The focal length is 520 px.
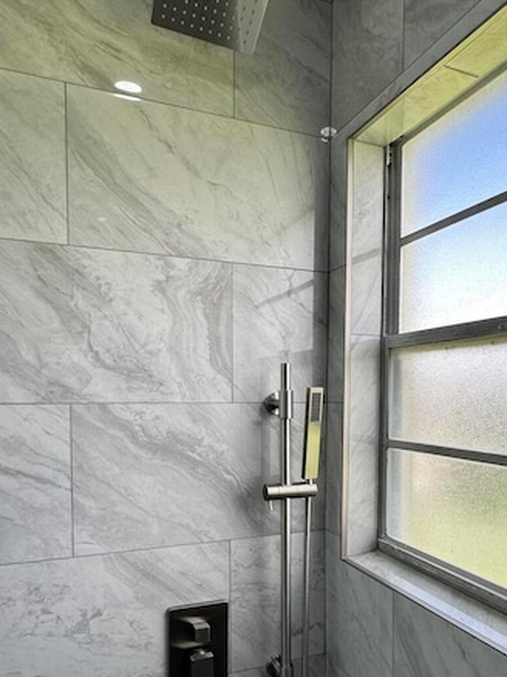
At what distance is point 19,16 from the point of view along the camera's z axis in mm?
1242

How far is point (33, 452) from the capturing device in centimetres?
113

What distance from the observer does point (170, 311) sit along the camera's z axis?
49.6 inches

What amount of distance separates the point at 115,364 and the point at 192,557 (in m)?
0.49

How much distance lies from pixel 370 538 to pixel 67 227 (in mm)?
1021

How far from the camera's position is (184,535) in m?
1.21

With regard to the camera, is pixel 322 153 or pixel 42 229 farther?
pixel 322 153

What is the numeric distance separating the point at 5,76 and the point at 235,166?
50 cm

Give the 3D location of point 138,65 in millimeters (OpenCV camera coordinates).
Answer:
(-249, -589, 1314)

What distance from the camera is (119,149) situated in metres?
1.27

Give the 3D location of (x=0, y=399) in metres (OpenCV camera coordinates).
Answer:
(-0.52, 0.14, 1.13)

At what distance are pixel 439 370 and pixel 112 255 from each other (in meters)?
0.78

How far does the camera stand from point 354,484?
1279 millimetres

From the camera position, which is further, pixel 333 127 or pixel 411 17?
pixel 333 127

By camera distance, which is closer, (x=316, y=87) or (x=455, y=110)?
(x=455, y=110)

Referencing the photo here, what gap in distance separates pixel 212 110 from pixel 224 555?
3.52 ft

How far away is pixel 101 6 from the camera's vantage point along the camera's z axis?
1.30m

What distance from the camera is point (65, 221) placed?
1.21 metres

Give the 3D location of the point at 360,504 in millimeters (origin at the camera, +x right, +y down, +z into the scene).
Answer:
(279, 437, 1280)

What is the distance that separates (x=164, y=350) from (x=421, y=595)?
0.78 metres

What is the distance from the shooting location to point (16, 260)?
1.17 m
